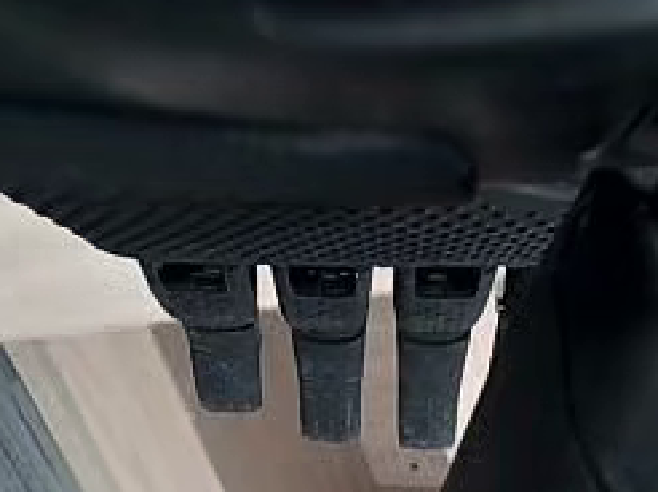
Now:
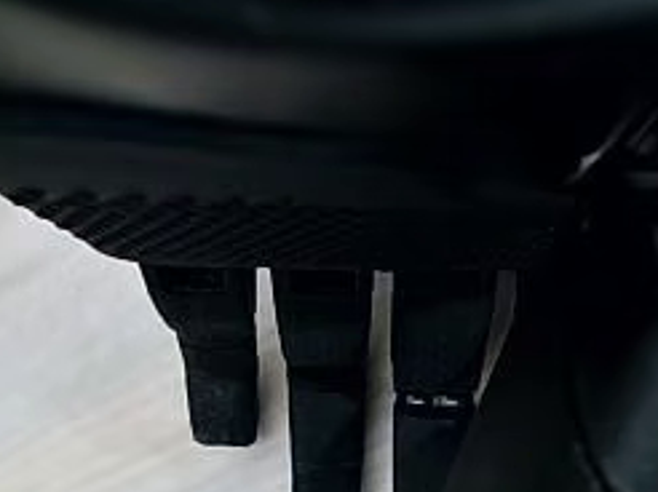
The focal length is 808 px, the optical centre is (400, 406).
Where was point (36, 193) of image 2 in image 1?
on the gripper
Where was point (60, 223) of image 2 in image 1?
on the gripper
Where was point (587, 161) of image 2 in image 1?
on the gripper
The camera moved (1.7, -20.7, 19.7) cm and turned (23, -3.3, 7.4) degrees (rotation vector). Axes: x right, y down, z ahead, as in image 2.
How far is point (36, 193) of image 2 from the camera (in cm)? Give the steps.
Same point in image 1: it moves with the camera, so can't triangulate
Depth by eye ≈ 6.7 cm
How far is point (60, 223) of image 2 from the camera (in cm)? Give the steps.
Same point in image 1: it moves with the camera, so can't triangulate
Depth by eye ≈ 8.2 cm
